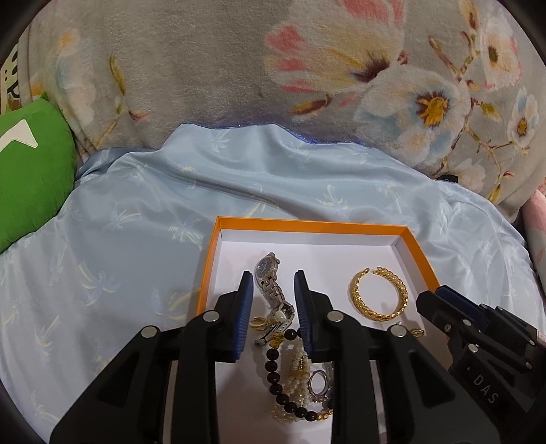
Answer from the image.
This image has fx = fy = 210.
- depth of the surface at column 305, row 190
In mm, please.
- 236 mm from the camera.
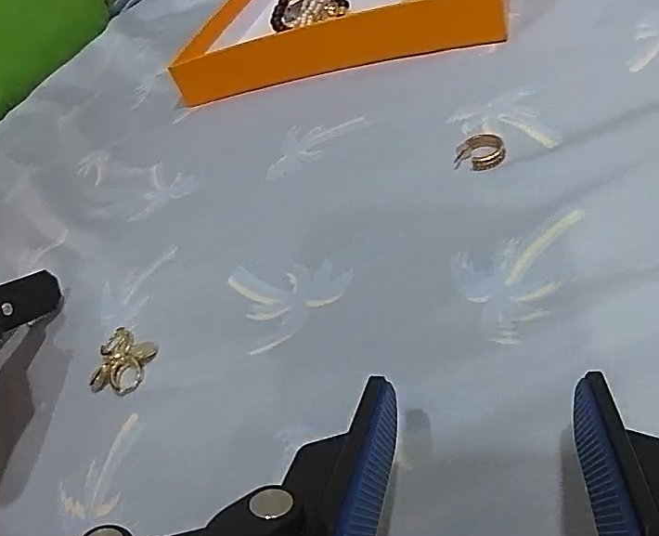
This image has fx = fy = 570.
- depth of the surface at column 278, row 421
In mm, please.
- 167 mm from the camera.
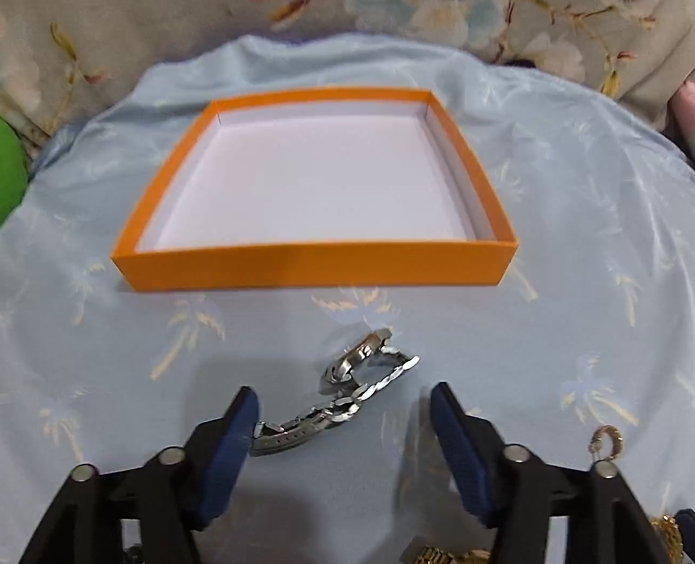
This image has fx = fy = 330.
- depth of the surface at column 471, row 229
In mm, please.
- 192 mm from the camera.
